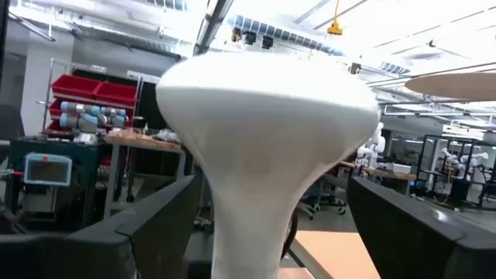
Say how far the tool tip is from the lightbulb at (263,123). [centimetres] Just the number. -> 3.4
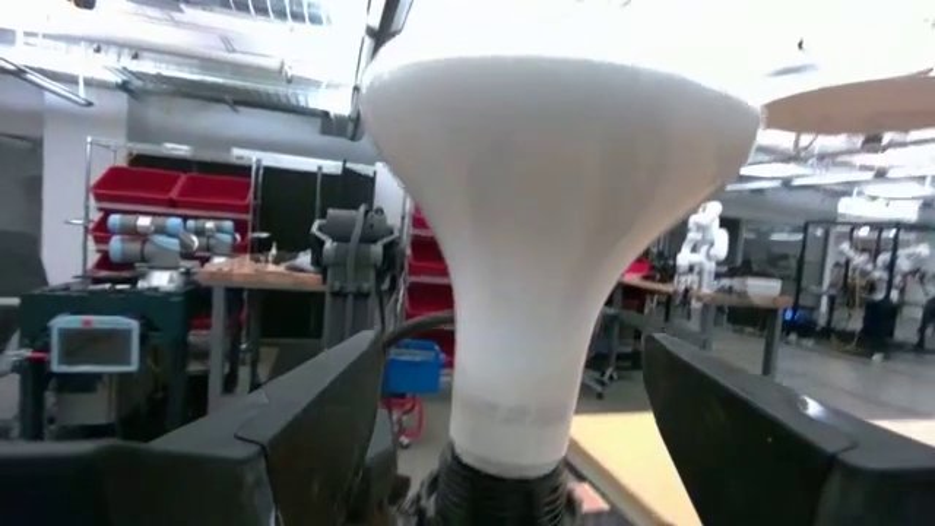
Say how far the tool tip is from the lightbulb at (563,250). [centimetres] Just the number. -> 2.6
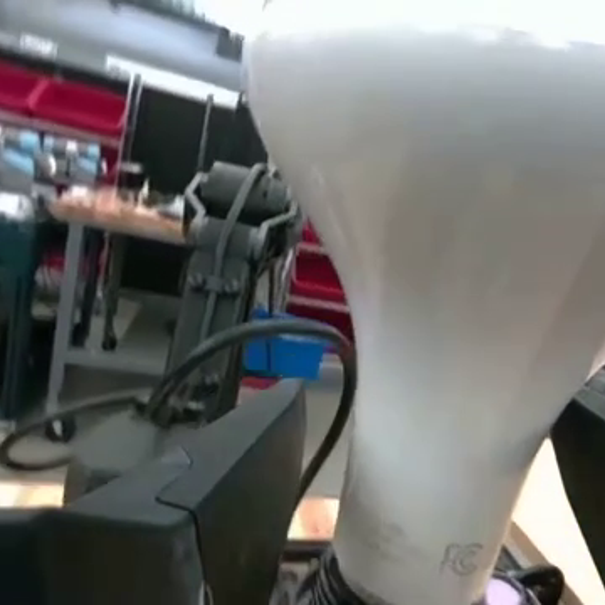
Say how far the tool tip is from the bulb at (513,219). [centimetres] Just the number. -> 4.9
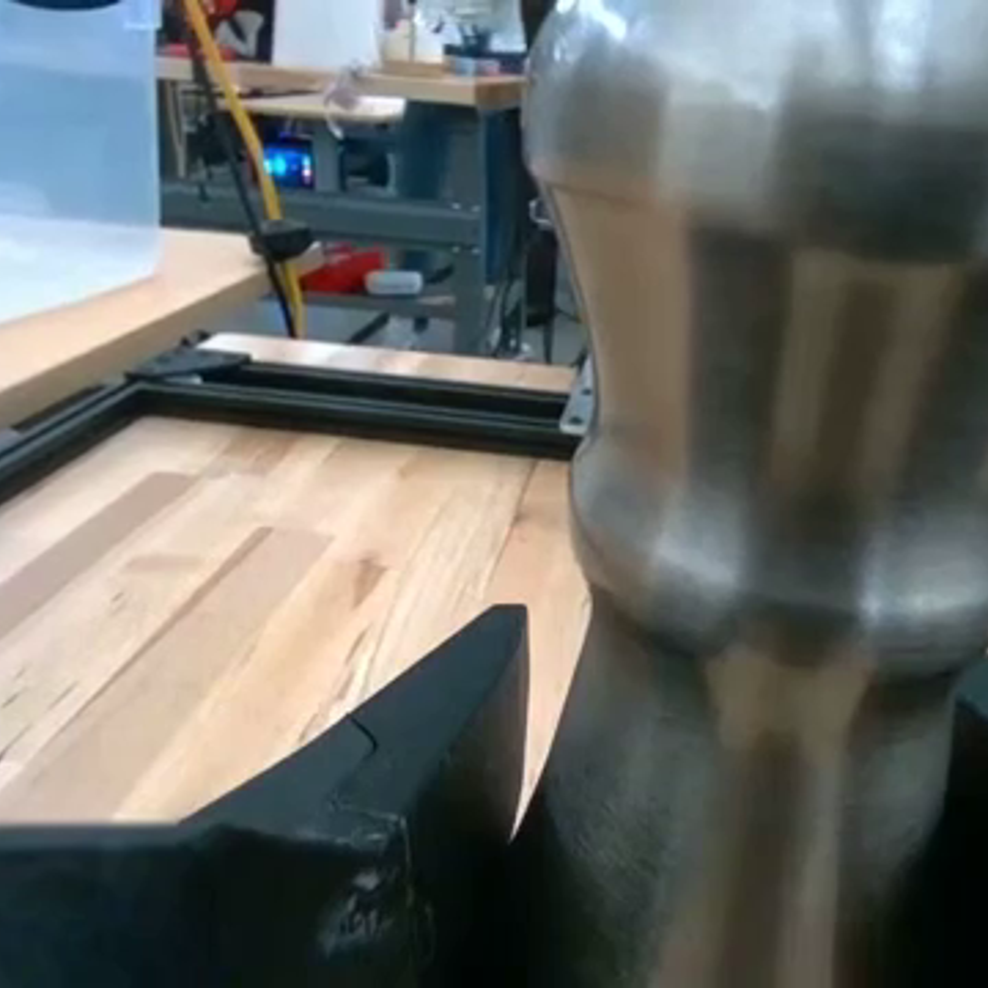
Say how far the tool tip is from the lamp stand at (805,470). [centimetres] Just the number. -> 5.1
